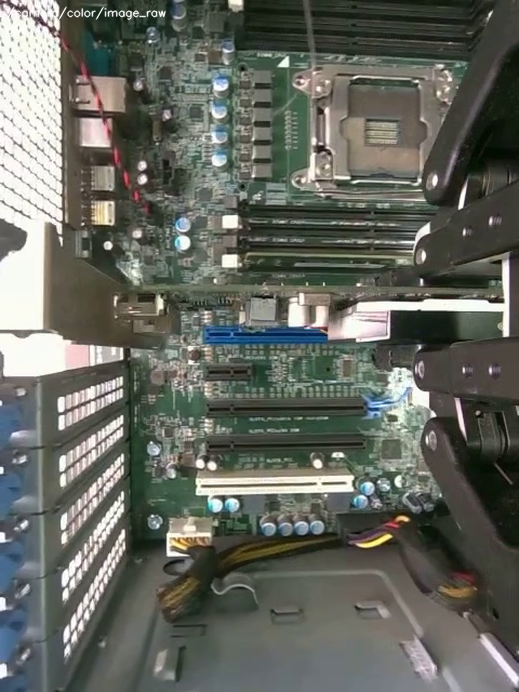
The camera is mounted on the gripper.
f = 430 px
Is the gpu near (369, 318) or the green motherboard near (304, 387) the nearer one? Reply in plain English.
The nearer one is the gpu.
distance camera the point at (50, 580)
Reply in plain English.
That's 13.5 cm.
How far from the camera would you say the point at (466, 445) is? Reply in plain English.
I'd say 9.4 cm.
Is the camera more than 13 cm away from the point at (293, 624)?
Yes
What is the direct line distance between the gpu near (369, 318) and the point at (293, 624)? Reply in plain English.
It's about 13.9 cm.
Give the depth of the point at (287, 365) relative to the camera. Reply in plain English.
I'd say 24.2 cm.
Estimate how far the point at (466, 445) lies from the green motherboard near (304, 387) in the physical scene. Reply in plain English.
I get 15.0 cm.
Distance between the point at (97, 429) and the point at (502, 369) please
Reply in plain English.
Looks like 16.2 cm.
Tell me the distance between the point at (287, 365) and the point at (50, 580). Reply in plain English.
~14.9 cm
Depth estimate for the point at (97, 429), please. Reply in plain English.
That's 18.4 cm.
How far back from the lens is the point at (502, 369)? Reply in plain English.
Approximately 7.2 cm.
